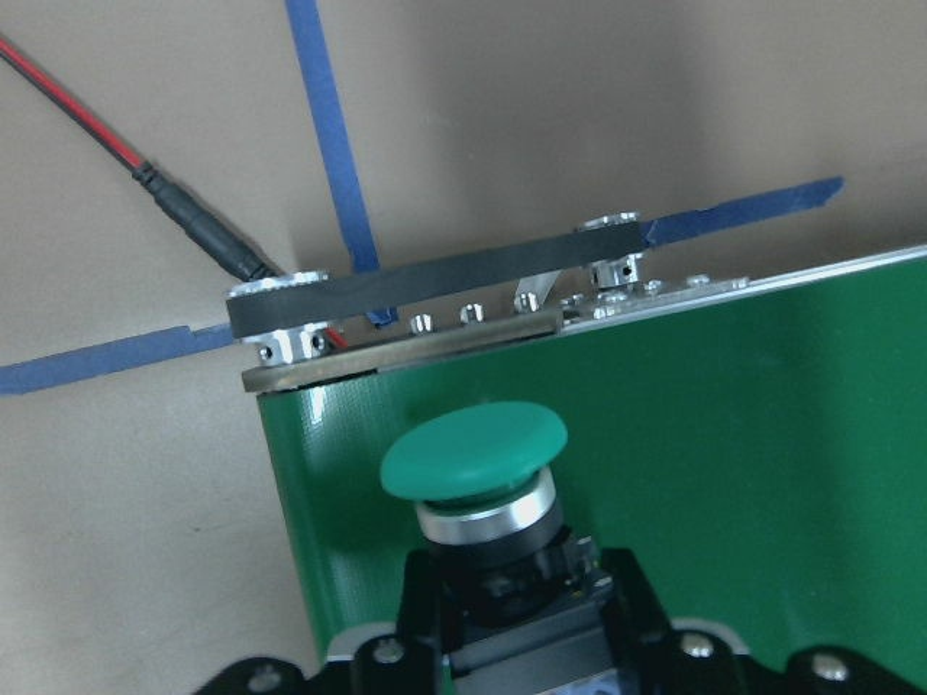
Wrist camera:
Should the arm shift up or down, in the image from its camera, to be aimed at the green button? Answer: up
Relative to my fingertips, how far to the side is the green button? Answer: 10 millimeters left
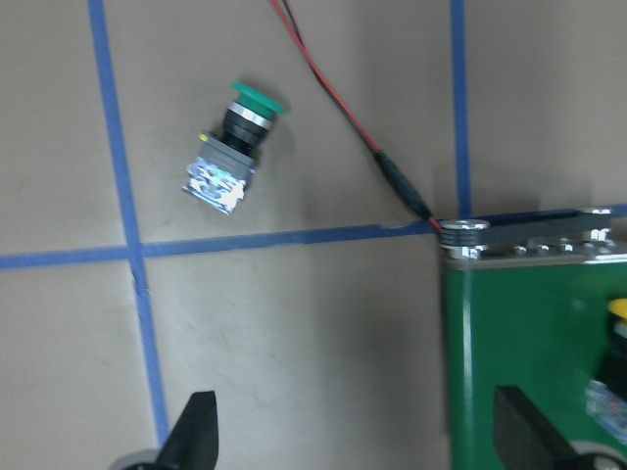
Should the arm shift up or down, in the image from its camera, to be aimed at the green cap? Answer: up
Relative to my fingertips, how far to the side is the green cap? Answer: 54 millimeters left
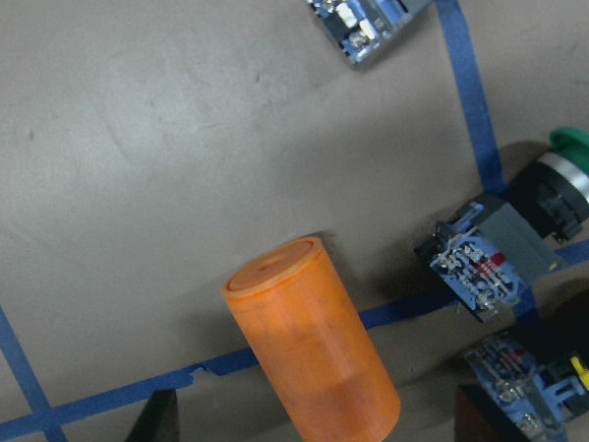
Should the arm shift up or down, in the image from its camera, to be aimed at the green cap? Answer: up
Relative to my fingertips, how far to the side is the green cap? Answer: 100 millimeters right
